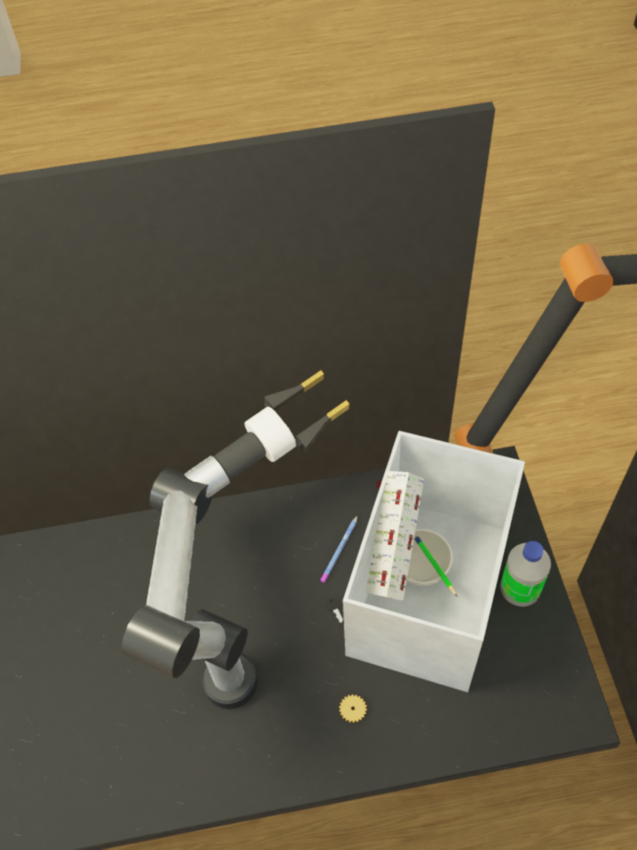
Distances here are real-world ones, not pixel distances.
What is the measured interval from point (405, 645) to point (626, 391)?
1.541m

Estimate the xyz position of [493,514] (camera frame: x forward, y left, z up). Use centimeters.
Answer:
(156.2, -29.8, -15.1)

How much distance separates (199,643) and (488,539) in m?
0.611

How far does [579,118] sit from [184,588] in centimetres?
274.5

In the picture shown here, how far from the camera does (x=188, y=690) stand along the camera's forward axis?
4.792 feet

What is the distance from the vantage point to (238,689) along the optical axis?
4.667ft

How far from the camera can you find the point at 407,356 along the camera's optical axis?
2010 millimetres

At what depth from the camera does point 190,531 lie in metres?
1.274

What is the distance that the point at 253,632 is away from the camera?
4.953ft

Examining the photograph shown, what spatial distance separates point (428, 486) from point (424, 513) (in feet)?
0.266

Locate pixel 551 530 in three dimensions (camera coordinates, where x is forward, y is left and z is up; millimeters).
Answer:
(2401, -607, -276)

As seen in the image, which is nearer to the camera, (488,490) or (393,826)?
(488,490)

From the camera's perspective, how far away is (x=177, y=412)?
6.653 ft

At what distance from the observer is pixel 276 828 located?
2.023 metres

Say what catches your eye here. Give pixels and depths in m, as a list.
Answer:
- box (395, 535): 1.374 m
- pencil (435, 564): 1.513 m

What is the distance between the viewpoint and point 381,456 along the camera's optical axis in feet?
7.651

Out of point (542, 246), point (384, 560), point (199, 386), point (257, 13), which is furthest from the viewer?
point (257, 13)

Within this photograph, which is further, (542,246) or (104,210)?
(542,246)
